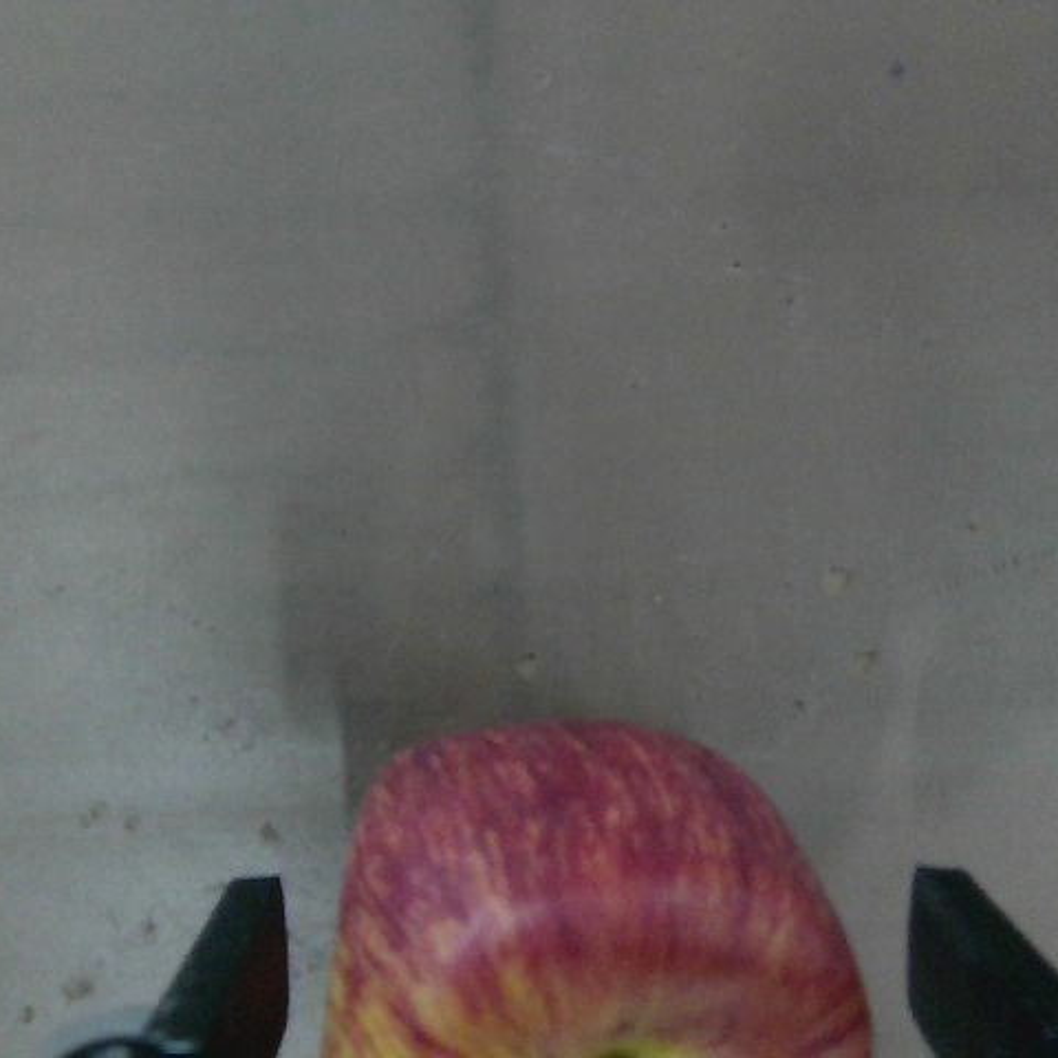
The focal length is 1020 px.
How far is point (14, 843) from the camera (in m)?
0.165
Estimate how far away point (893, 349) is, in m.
0.158
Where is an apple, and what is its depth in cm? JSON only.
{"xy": [571, 887], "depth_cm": 10.4}
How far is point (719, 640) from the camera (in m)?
0.163
